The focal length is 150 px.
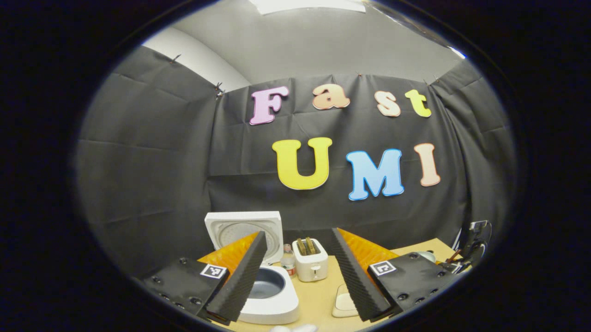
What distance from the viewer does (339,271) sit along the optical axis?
530 millimetres

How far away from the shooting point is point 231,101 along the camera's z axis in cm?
105.1

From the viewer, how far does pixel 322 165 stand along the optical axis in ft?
2.750

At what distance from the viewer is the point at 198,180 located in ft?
2.835

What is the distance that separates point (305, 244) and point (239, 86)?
9.566 feet

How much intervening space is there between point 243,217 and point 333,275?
1.750 feet

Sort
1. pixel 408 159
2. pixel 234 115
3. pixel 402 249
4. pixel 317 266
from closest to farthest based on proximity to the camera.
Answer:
1. pixel 317 266
2. pixel 402 249
3. pixel 408 159
4. pixel 234 115

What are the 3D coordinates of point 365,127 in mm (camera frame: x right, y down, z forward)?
(439, -288, 828)

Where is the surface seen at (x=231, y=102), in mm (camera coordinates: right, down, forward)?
(-544, -622, 1047)

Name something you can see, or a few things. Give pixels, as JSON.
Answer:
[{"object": "open cooker", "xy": [270, 295]}]

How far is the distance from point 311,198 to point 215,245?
1.920 feet

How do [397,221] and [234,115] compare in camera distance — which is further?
[234,115]

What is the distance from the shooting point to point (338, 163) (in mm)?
833

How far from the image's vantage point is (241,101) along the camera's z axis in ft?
3.379

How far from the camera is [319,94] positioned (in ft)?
3.013

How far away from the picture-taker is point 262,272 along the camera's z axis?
416 mm

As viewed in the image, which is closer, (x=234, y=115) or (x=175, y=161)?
(x=175, y=161)

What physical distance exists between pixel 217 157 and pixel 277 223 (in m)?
0.798
